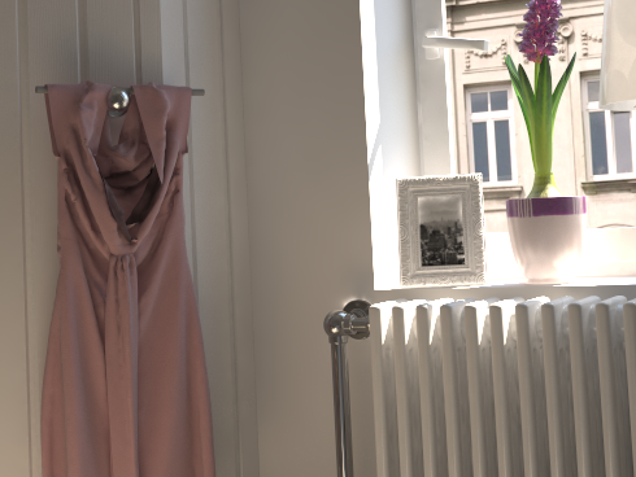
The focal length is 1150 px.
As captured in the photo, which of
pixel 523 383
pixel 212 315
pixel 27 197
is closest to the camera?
pixel 523 383

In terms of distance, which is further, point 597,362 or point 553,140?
point 553,140

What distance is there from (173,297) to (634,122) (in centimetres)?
99

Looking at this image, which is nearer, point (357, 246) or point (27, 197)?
point (27, 197)

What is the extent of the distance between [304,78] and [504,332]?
27.8 inches

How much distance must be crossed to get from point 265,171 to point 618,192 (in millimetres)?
736

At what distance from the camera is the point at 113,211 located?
2094 millimetres

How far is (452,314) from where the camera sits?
2074mm

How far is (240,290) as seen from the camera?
2.42m

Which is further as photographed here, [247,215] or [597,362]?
[247,215]

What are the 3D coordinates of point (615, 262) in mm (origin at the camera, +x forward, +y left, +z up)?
(2351, -614, -49)

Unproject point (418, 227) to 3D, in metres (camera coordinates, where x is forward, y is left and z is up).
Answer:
(2.32, -0.20, 0.02)

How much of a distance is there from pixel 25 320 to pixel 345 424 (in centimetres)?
63

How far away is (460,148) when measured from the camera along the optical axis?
249 centimetres

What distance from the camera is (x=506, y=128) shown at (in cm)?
244

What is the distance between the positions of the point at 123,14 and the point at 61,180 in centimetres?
35

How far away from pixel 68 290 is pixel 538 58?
1.00 m

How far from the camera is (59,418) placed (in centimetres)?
211

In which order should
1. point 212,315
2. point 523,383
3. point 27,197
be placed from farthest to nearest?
point 212,315, point 27,197, point 523,383

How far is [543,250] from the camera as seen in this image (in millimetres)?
2187

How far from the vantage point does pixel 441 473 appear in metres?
2.13

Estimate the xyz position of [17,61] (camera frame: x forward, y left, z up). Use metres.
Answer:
(2.13, 0.56, 0.33)

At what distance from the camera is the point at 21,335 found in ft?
7.00
